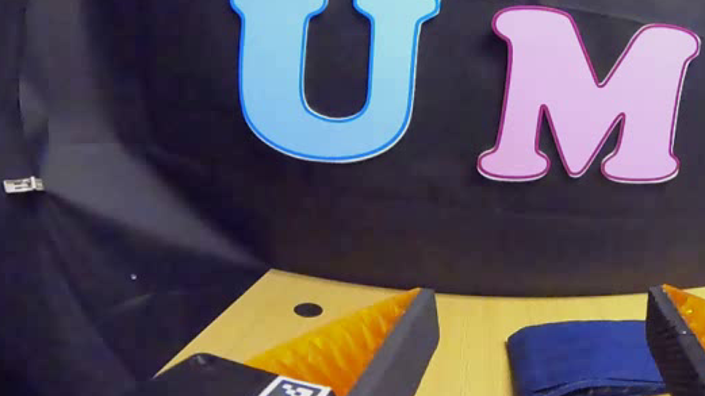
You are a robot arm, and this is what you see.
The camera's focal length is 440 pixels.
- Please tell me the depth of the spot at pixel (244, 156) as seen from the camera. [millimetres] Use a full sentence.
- The camera sees the spot at pixel (244, 156) at a depth of 714 mm.
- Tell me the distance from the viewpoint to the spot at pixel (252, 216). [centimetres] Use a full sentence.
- The camera sees the spot at pixel (252, 216) at a depth of 76.3 cm.
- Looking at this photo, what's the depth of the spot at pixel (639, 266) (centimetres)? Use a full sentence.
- The spot at pixel (639, 266) lies at roughly 63.4 cm from the camera.
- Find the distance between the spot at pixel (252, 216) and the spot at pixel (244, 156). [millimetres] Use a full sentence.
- The distance separating the spot at pixel (252, 216) and the spot at pixel (244, 156) is roughly 122 mm.
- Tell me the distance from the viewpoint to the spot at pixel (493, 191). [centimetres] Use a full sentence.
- Along the camera's viewing axis, the spot at pixel (493, 191) is 62.8 cm out.
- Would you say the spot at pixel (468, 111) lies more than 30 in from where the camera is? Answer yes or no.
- no
